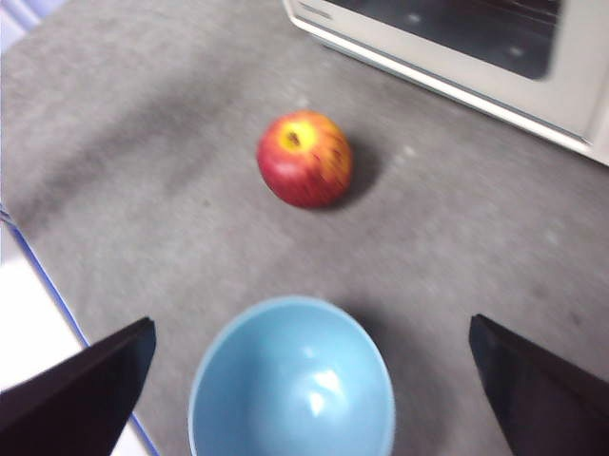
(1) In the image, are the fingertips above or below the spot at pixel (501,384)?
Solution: above
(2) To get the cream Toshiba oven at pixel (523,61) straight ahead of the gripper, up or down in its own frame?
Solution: up
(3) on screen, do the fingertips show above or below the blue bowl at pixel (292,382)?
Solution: above
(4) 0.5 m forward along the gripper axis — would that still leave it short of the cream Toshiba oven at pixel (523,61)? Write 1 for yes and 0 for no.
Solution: 0
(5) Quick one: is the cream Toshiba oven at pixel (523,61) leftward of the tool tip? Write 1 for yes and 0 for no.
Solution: 0
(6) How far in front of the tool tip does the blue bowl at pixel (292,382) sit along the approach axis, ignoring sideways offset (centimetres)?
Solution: 13.7 cm
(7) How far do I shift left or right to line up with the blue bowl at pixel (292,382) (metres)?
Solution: left 0.014 m
